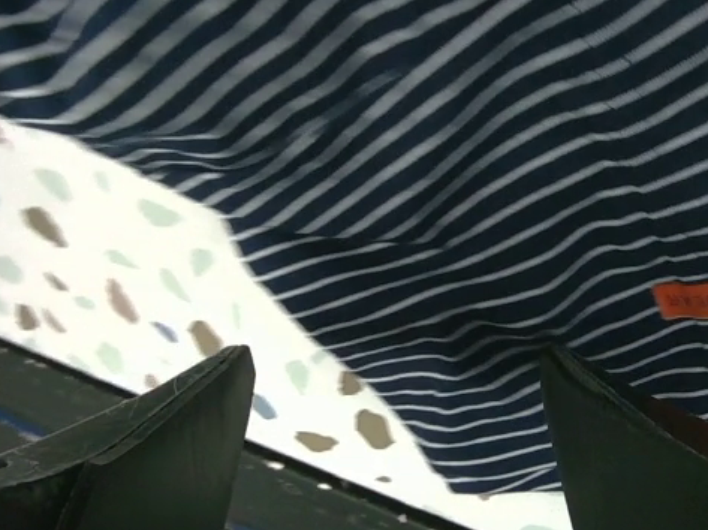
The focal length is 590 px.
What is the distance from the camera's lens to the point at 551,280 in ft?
0.436

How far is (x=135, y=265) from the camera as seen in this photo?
22.0cm

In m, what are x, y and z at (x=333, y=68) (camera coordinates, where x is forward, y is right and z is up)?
(0.123, -0.004, 0.040)

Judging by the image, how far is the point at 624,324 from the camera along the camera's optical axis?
0.131 m

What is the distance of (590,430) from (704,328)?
40 mm

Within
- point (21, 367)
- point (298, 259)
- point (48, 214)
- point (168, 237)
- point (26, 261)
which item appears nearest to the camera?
point (298, 259)

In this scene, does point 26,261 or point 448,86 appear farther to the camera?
point 26,261

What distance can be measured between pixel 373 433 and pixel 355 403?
0.046ft

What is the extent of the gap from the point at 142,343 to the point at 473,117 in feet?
0.584

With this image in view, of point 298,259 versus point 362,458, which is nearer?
point 298,259

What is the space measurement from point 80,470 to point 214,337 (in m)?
0.148

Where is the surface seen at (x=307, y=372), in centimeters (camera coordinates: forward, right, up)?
(20.6, -1.6, -3.7)

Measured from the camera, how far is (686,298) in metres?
0.121

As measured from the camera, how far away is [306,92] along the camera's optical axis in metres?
0.126

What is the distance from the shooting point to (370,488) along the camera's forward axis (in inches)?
8.89

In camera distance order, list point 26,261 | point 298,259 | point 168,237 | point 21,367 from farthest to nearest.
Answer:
point 21,367 > point 26,261 > point 168,237 > point 298,259

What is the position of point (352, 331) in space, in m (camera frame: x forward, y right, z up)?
(0.162, 0.000, -0.018)

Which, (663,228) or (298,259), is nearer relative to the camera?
(663,228)

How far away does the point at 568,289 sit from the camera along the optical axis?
0.133 meters

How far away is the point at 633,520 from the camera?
8.5 cm

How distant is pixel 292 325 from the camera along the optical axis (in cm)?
19.6

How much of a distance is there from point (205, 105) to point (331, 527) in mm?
192
